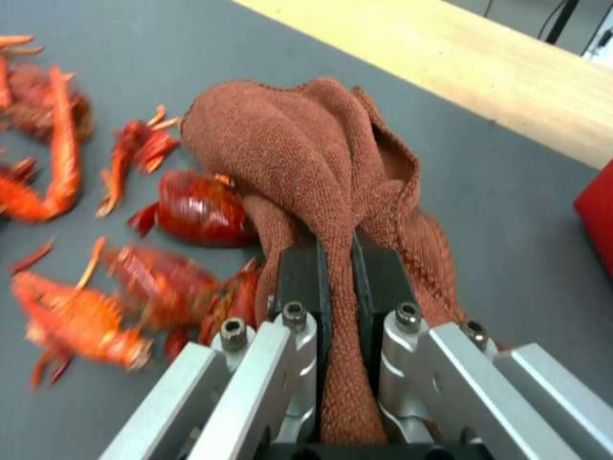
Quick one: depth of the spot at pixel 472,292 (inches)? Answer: about 7.0 in
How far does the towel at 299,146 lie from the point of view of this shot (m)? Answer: about 0.130 m
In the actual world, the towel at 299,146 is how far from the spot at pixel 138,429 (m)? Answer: about 0.094 m
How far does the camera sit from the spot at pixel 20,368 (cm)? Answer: about 11.6 cm
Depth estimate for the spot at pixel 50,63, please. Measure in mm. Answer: about 215 mm
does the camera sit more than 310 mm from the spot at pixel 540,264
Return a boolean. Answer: false
